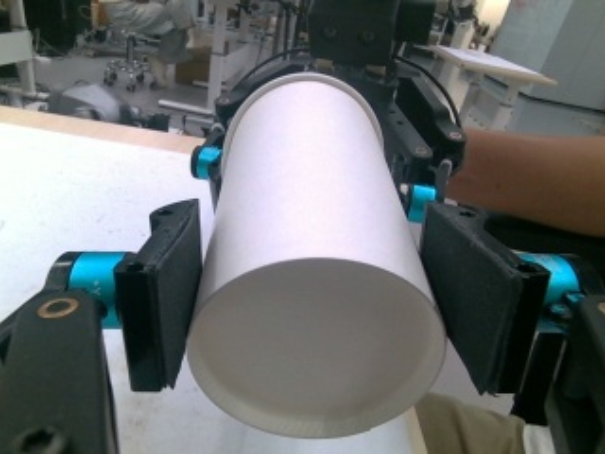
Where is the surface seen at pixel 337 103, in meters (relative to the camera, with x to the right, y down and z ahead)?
(0.013, -0.046, 0.154)

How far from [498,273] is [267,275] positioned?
41 millimetres

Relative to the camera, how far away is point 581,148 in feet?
1.09

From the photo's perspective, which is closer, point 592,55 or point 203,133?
point 203,133

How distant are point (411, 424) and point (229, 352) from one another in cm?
19.1

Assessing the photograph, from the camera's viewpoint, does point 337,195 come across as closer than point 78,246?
Yes

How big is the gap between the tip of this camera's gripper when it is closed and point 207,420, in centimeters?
14.5

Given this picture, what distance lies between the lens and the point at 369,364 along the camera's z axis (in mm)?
89

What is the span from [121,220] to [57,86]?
2814 mm

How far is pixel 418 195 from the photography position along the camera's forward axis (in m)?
0.17

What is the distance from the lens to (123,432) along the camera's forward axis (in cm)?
19.6

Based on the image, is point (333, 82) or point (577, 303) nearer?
point (577, 303)

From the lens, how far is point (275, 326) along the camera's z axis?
83 millimetres

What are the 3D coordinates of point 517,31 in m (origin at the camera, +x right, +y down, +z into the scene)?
(1.831, -1.679, 3.626)

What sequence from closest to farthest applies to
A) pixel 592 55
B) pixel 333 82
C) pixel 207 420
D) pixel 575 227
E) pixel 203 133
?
pixel 333 82, pixel 207 420, pixel 575 227, pixel 203 133, pixel 592 55

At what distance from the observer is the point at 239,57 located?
2904mm

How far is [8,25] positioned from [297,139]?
282.6 centimetres

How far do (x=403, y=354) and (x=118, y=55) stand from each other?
13.476 ft

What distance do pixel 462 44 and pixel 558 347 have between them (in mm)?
3968

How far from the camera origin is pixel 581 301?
0.07 meters

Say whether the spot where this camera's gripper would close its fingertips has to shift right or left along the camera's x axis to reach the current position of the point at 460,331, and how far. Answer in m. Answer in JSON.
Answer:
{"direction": "right", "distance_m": 0.030}

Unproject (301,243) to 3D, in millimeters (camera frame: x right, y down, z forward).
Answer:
(0, 3, 80)

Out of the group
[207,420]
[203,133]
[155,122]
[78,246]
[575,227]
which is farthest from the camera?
[203,133]

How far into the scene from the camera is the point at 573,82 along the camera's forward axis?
131.32 inches

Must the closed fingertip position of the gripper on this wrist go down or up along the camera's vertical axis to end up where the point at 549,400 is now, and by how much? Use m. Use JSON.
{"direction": "down", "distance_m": 0.023}

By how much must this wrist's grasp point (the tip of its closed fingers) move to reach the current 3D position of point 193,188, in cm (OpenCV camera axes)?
(-11.8, -4.9, 31.8)

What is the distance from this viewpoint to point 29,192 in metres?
0.36
